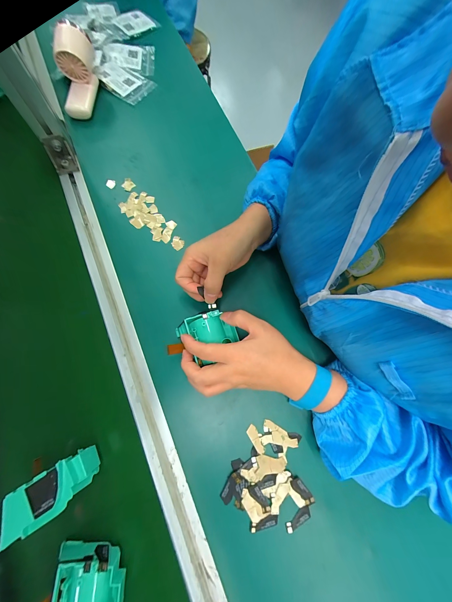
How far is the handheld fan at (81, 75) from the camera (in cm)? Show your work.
Endpoints: (67, 21), (84, 120)
Actual size ≈ 17.1 cm
Apparent size = √((84 − 67)² + (120 − 21)²) = 100 px
Focal length ≈ 230 px
Depth = focal length × actual size ÷ apparent size = 230 × 17.1 ÷ 100 = 39.3 cm
